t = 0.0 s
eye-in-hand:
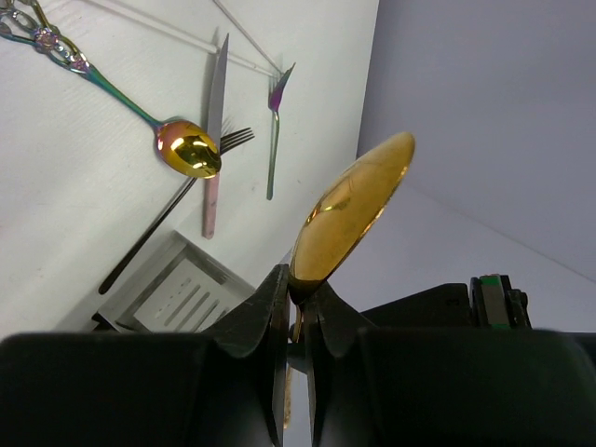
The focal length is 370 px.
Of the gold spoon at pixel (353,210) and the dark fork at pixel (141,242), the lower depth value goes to the gold spoon.
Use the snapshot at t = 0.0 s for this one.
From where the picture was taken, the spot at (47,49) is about one hundred ninety-eight millimetres away.
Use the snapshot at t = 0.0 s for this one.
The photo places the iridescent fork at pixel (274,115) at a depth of four hundred twenty-eight millimetres.
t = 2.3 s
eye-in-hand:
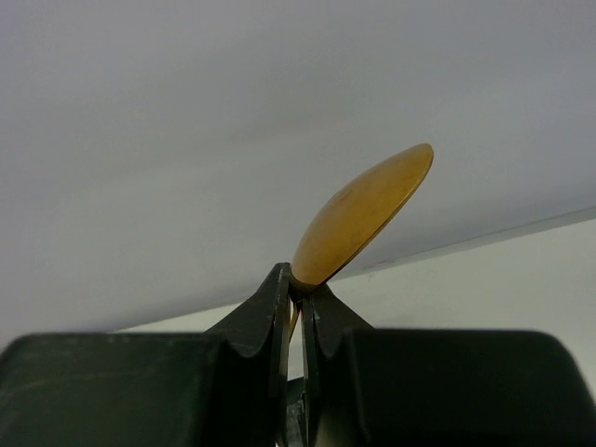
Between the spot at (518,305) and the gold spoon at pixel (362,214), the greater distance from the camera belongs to the spot at (518,305).
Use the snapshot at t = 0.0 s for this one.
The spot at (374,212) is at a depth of one hundred six millimetres.
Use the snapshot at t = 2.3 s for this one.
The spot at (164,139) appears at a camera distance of two hundred ninety-three millimetres.
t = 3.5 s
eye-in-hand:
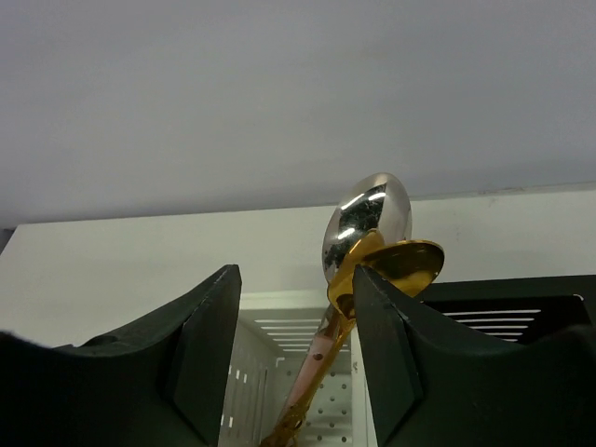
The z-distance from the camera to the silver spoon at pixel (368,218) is one hundred sixty-one millimetres.
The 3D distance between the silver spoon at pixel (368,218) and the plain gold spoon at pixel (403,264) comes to twenty-nine millimetres.
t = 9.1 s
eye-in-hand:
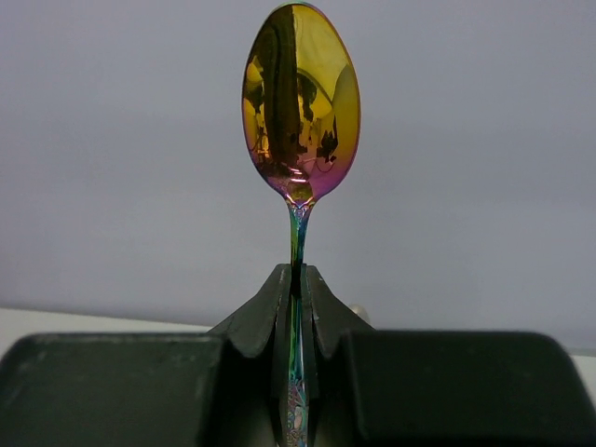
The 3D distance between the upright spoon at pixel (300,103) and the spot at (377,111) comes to two hundred fifty-three millimetres.
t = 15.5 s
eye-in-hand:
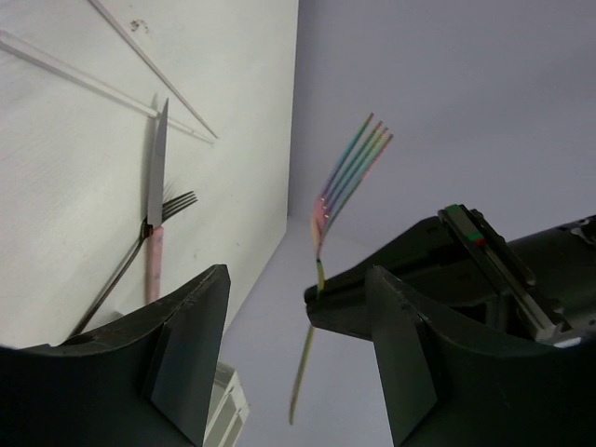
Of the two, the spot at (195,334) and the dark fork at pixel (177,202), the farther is the dark fork at pixel (177,202).
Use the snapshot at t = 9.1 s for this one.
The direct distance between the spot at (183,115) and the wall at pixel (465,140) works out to two hundred seventy-five millimetres.
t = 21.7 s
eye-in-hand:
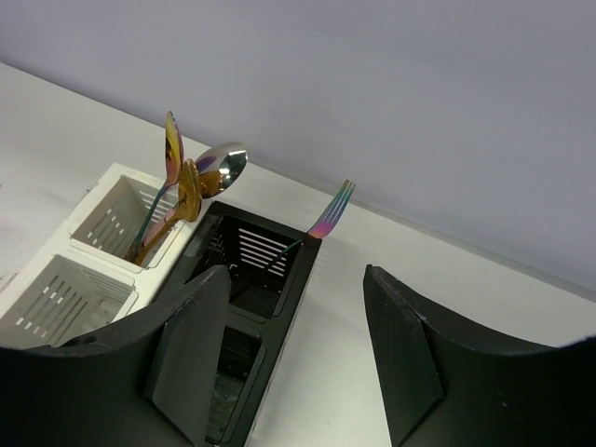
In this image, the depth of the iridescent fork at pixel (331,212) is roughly three hundred one millimetres.
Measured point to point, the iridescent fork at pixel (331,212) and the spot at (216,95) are two hundred sixty-nine millimetres apart.
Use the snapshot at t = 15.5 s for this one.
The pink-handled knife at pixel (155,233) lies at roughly three hundred forty-one millimetres from the camera.
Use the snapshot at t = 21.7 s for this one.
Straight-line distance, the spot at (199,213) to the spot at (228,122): two hundred twenty millimetres.
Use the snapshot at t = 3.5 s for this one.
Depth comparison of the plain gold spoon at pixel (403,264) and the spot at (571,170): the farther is the spot at (571,170).
